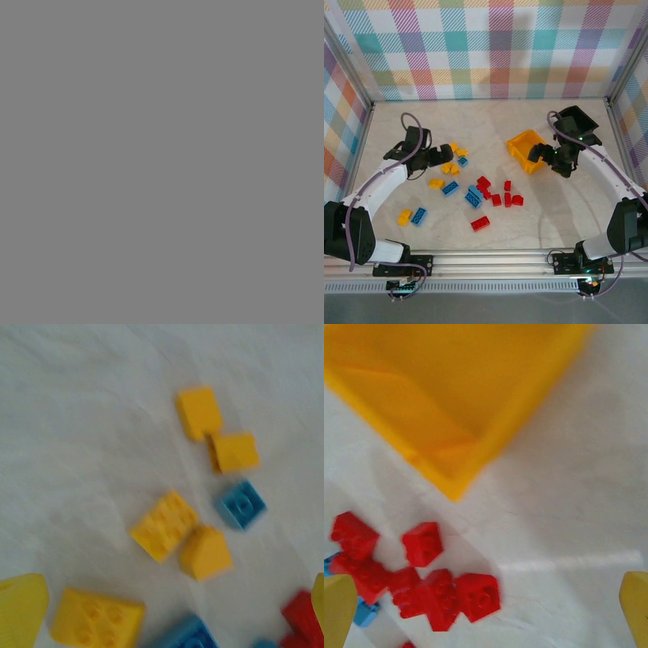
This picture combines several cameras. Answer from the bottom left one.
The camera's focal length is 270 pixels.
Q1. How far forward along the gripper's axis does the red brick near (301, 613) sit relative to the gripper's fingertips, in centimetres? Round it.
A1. about 9 centimetres

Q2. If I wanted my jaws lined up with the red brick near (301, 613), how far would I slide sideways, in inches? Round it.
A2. right: 4 inches

